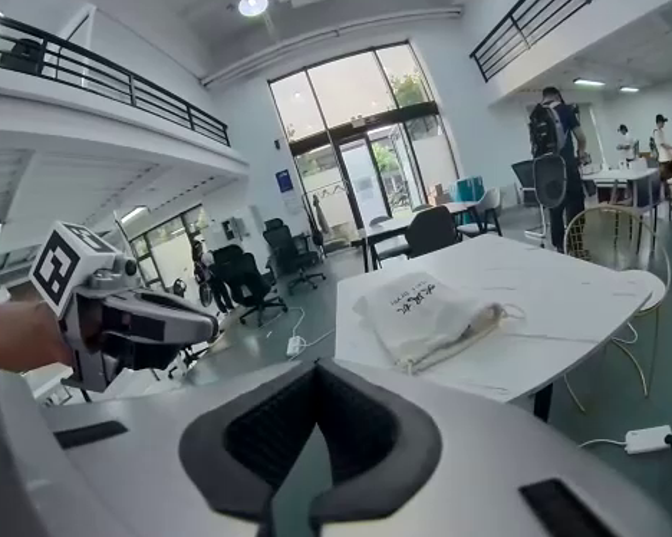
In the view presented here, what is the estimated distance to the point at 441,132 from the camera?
167.76 inches

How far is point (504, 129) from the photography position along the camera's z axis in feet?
12.432

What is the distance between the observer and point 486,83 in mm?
3460

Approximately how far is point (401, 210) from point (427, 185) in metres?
0.818

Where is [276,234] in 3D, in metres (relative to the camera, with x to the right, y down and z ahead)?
(-0.939, -0.529, 3.313)

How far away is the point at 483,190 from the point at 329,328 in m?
3.607

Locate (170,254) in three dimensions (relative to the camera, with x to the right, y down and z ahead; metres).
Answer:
(-4.359, -0.298, 4.821)

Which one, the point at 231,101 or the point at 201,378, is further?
the point at 231,101

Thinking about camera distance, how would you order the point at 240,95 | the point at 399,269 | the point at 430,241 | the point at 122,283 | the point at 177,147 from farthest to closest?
the point at 240,95 > the point at 177,147 > the point at 430,241 > the point at 399,269 > the point at 122,283

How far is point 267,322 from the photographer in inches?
101.34

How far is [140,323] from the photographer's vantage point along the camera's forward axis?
150 mm

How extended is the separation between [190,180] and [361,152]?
3.714 meters

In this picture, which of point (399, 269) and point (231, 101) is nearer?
point (399, 269)

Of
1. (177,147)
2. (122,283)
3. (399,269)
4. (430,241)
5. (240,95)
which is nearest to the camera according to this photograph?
(122,283)

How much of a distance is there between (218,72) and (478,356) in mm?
5790

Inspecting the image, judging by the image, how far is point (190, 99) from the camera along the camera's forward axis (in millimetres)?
2870

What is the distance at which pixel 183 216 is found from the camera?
15.300 feet

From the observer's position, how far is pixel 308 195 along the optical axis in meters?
4.585

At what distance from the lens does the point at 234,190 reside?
14.253ft

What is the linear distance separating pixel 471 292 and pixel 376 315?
266mm

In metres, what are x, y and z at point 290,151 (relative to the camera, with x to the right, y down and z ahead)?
(-0.971, -2.562, 4.298)

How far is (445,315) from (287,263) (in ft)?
10.292

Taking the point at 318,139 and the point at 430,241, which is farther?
the point at 318,139
